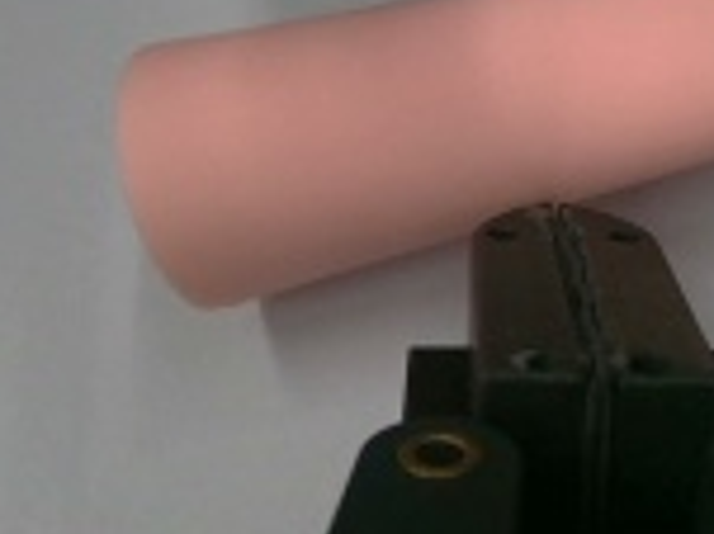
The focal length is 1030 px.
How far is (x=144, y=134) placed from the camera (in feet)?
0.346

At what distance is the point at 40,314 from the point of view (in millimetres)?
141

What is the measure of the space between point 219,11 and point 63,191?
34 mm

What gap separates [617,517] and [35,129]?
0.114m

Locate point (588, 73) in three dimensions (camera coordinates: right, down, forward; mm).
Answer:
(25, -21, 107)

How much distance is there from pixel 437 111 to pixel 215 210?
2.5cm

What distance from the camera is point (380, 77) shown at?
0.360 feet

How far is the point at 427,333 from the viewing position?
0.123 m

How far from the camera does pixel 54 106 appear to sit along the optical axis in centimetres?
15.5

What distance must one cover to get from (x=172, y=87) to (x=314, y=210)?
0.066 ft

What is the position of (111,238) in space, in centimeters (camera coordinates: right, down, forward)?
(-3.3, -0.4, 14.2)

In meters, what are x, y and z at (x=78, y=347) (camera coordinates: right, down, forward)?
(-0.036, 0.010, 0.137)

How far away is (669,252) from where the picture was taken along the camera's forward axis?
11.7 cm

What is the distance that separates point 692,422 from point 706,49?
0.180 ft

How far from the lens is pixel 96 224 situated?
0.144 m

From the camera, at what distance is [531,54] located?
107 millimetres

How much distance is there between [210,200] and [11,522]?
52 mm

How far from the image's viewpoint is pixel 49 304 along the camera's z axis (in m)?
0.141
